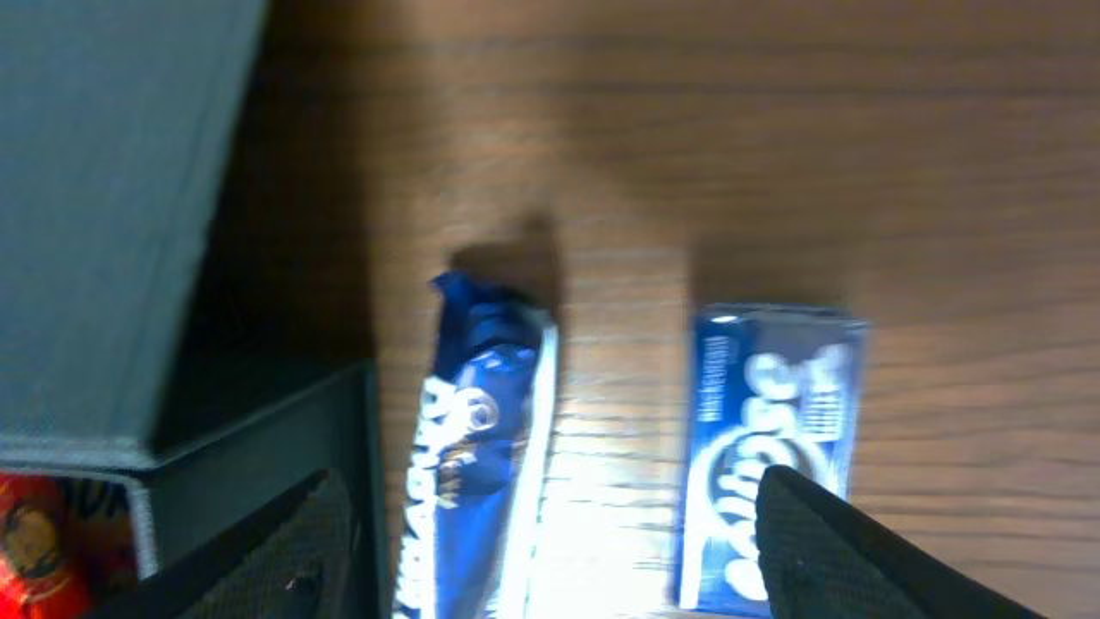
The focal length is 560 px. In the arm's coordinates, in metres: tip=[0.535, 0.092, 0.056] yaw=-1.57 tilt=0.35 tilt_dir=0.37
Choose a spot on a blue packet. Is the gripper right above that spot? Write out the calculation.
Blue packet: pixel (487, 401)
Where the gripper would land: (574, 405)
Gap right in the image ≈ -0.020 m
Gap up in the image ≈ 0.007 m
Image right, in the arm's axes = (cos(yaw), sin(yaw)) = (cos(-1.57), sin(-1.57)) = (0.001, -1.000)
Image up, in the arm's axes = (-sin(yaw), cos(yaw)) = (1.000, 0.001)
Move = gap right * image right + gap up * image up = -0.020 * (0.001, -1.000) + 0.007 * (1.000, 0.001) = (0.007, 0.020) m
New position = tip + move = (0.535, 0.092) + (0.007, 0.020) = (0.542, 0.112) m
Length of the move = sqrt(0.007^2 + 0.020^2) = 0.021 m
Lined up (within 0.02 m)? 0.021 >= 0.02, so no
